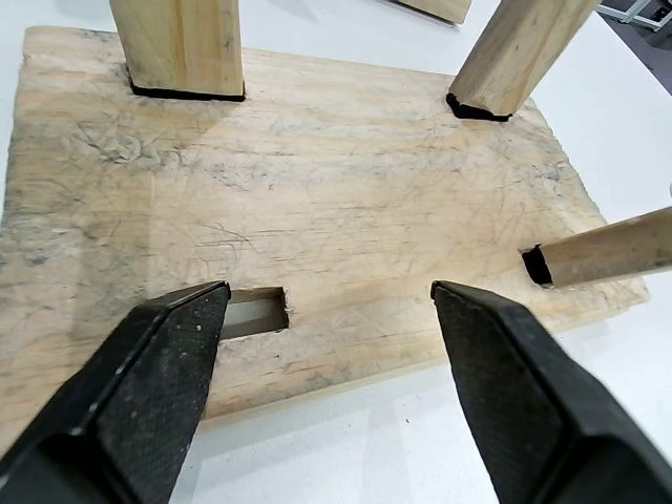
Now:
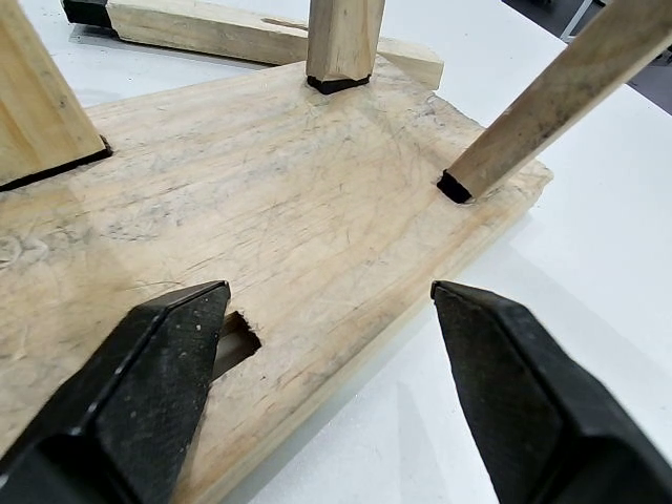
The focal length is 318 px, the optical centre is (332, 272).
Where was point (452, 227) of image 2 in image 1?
[458, 136]
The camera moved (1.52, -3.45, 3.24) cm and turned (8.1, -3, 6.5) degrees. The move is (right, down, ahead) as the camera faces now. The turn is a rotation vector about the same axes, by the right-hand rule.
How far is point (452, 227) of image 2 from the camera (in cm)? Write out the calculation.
Same point in image 1: (458, 136)
Lens distortion: small
Corrected for the turn = (458, 136) rotated by (-8.1, 3, -6.5) degrees = (457, 171)
Parallax in y = 171 - 227 = -56 px
Pixels from centre = 171 - 272 = -101 px
Depth = (focal length * move down - pixels from centre * move ahead) / parallax = (318 * (-3.45) - (-101) * 3.24) / (-56) = (-1097.1 - (-327.24)) / (-56) = -769.86 / (-56) = 13.7 cm
